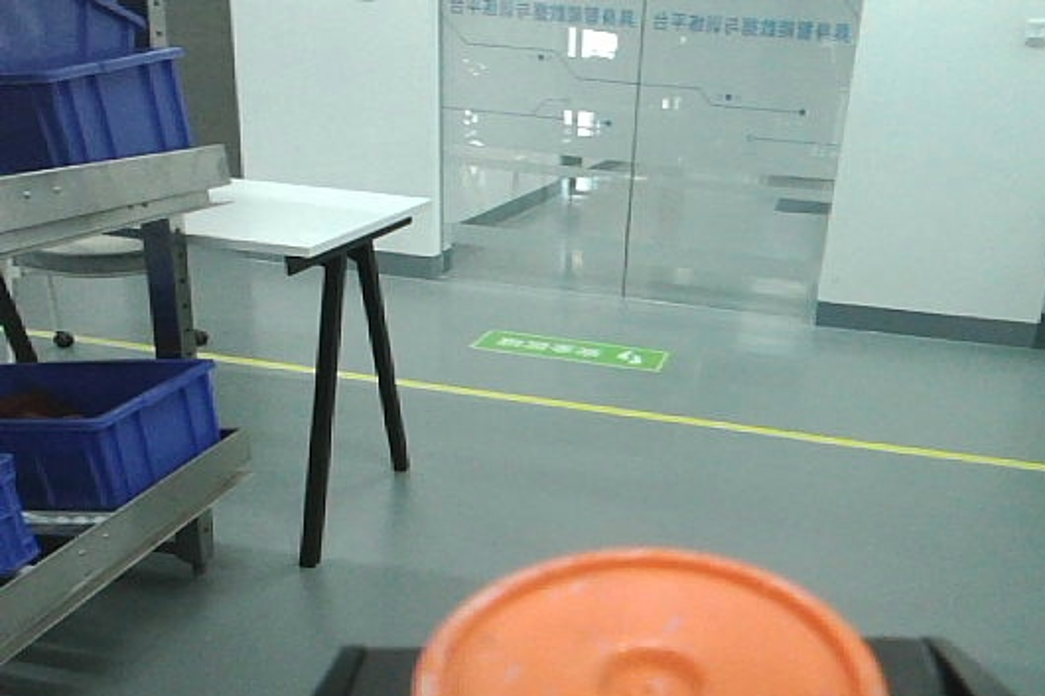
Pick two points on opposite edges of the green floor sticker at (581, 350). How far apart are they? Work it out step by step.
Actual size ≈ 77.3 cm
Endpoints: (478, 337), (666, 362)
Apparent size = √((666 - 478)² + (362 - 337)²) = 190 px
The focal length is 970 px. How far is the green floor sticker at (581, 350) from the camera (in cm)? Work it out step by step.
Depth = focal length × actual size / apparent size = 970 × 77.3 / 190 = 394.6 cm
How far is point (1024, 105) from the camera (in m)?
4.054
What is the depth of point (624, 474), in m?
2.766
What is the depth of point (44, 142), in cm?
138.4
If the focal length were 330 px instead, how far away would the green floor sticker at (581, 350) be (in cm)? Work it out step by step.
Depth = focal length × actual size / apparent size = 330 × 77.3 / 190 = 134.3 cm
